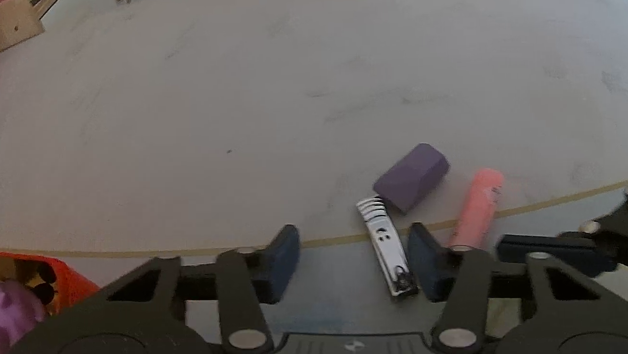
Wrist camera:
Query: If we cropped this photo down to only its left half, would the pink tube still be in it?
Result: no
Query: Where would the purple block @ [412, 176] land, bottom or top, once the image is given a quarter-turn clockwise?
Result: bottom
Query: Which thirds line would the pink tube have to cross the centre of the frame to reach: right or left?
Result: left
